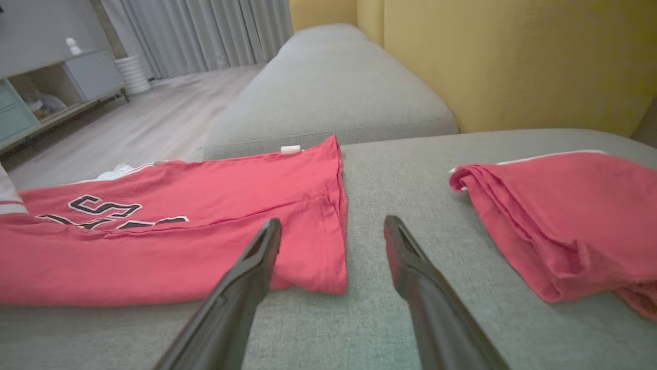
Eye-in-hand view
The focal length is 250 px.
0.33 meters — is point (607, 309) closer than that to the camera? yes
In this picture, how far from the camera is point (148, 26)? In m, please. Roughly 2.954 meters.
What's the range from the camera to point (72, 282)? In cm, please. Depth: 17.8 centimeters.
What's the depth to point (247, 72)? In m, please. It's about 2.860 meters away.
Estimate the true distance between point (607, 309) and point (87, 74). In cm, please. My estimate is 311.6 centimeters.
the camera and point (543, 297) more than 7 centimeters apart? yes
